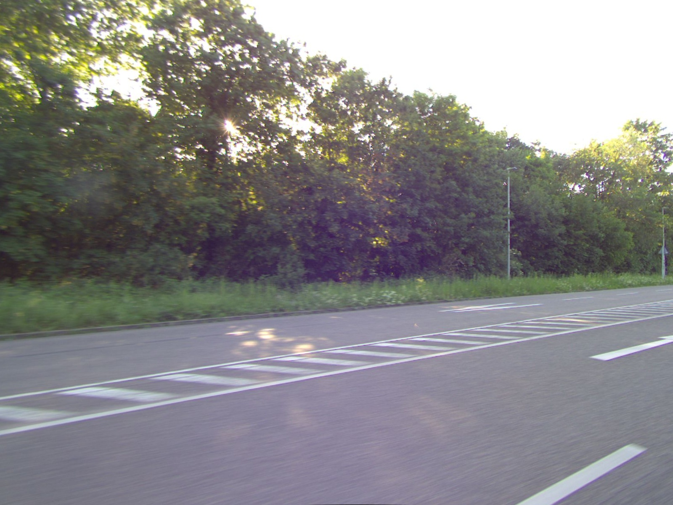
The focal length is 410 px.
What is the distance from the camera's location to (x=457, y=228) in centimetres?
2800

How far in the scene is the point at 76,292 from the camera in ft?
51.7

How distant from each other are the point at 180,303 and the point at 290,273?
847cm

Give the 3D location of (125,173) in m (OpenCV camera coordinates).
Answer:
(-8.81, -3.17, 17.92)

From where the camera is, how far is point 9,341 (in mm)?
9056

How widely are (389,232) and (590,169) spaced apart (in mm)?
35786

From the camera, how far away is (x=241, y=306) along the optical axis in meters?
13.7

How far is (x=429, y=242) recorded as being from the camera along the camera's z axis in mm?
26147

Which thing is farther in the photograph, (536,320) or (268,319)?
(268,319)

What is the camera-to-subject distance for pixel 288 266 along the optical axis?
2054 cm

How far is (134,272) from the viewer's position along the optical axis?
17210mm

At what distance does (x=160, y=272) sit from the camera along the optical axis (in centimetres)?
1733

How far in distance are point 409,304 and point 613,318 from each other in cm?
688

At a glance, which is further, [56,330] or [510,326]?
[56,330]

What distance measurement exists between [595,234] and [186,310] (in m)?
38.7

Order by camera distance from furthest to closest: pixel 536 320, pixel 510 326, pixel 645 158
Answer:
1. pixel 645 158
2. pixel 536 320
3. pixel 510 326

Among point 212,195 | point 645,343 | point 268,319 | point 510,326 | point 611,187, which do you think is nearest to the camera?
point 645,343

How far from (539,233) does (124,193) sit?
31.7 metres

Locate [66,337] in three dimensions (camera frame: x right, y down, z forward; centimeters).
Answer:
(-581, 176, 928)

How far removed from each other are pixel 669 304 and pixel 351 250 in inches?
582

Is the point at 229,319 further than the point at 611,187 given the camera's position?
No

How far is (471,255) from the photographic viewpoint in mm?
28677

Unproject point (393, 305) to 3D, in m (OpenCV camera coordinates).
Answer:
(2.15, 1.93, 15.64)
